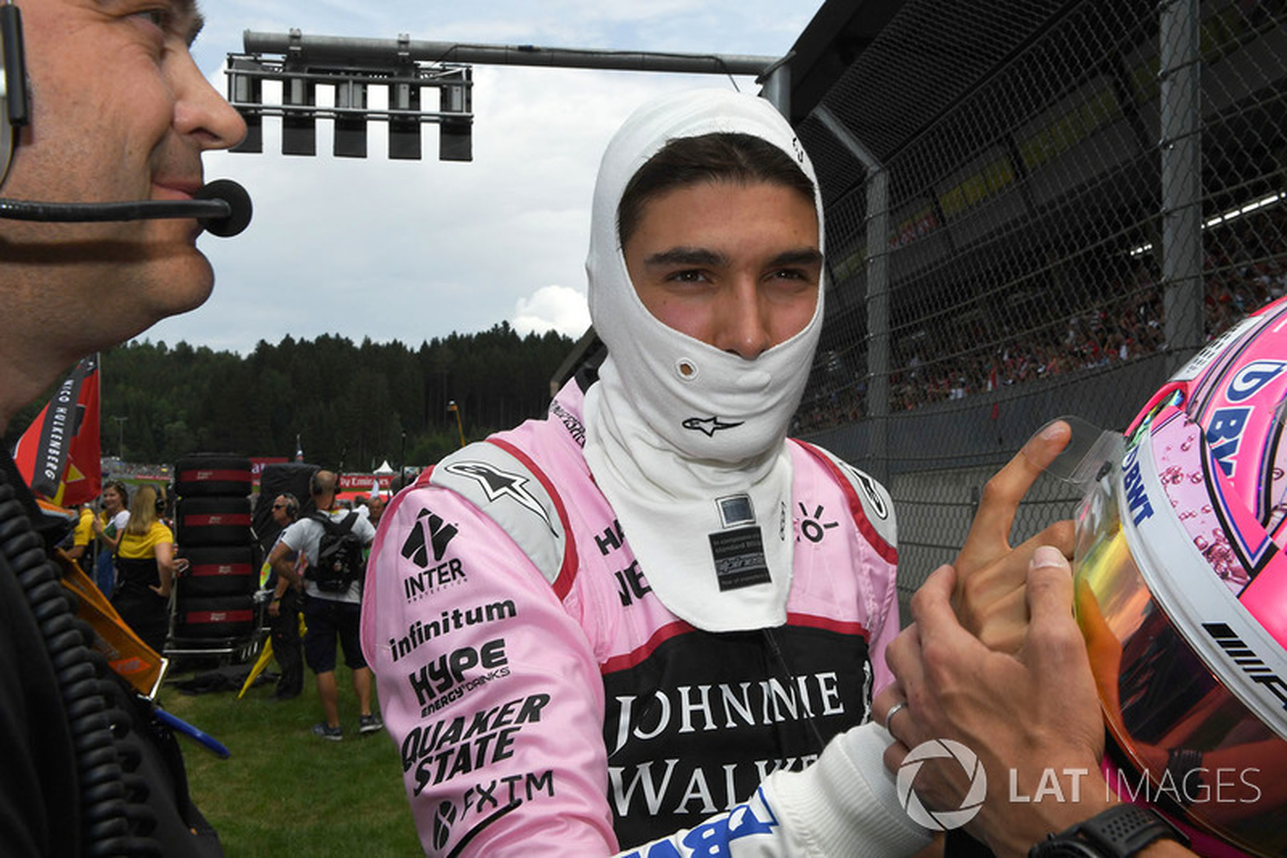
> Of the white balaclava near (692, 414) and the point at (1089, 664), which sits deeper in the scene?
The white balaclava near (692, 414).
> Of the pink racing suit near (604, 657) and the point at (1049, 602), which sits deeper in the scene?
The pink racing suit near (604, 657).
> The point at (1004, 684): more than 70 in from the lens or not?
No.
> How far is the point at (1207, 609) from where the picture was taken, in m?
Approximately 0.925 m.
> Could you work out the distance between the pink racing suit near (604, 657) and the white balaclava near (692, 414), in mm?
Approximately 242 mm.
